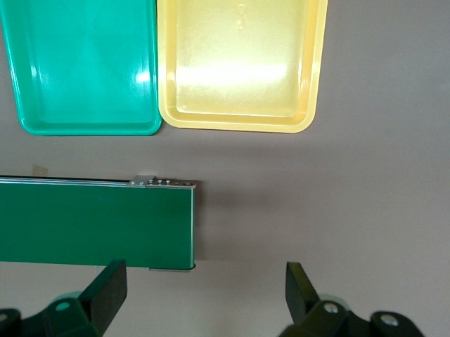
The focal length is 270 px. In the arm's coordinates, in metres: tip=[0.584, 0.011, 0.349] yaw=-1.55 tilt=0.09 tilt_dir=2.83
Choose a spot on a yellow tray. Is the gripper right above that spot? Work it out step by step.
Yellow tray: pixel (240, 62)
Going straight down, the gripper lands at: (224, 164)
Offset right in the picture ~ 0.031 m
Offset up in the picture ~ 0.179 m
Picture right, in the arm's axes = (cos(yaw), sin(yaw)) = (cos(-1.55), sin(-1.55)) = (0.021, -1.000)
Picture up, in the arm's axes = (-sin(yaw), cos(yaw)) = (1.000, 0.021)
Move = offset right * picture right + offset up * picture up = 0.031 * (0.021, -1.000) + 0.179 * (1.000, 0.021) = (0.180, -0.027) m
Goal = tip + move = (0.584, 0.011) + (0.180, -0.027) = (0.764, -0.016) m
Length of the move = sqrt(0.180**2 + (-0.027)**2) = 0.182 m
Lined up (within 0.02 m)? 0.182 >= 0.02, so no
